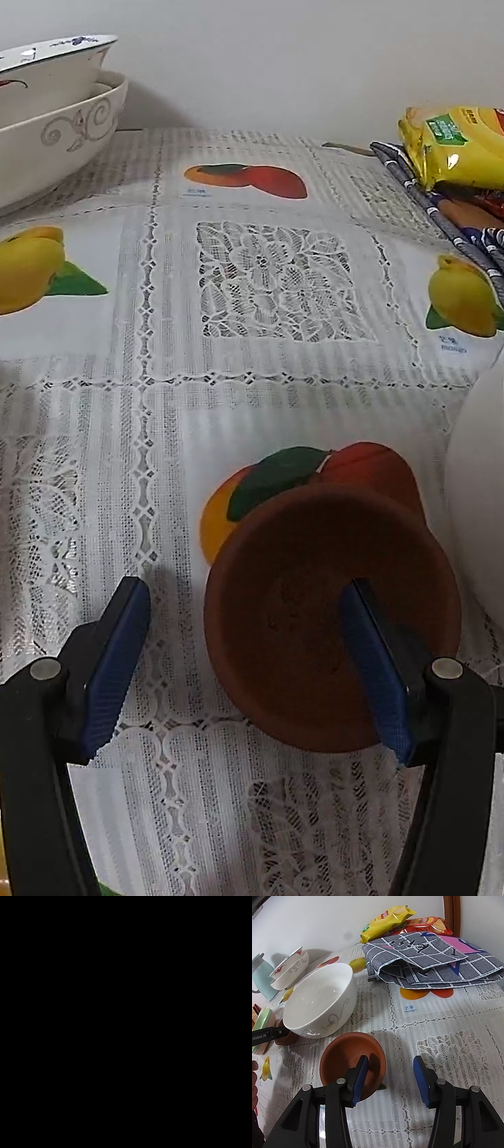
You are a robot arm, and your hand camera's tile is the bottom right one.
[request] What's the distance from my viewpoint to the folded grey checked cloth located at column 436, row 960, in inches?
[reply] 6.2in
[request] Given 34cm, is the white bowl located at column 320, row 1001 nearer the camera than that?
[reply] yes
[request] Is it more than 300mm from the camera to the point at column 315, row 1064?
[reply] no
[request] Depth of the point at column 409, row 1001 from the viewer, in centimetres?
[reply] 16.2cm
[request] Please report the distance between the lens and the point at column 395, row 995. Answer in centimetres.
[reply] 17.4cm
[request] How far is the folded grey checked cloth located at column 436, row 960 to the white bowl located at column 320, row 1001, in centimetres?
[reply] 20.6cm
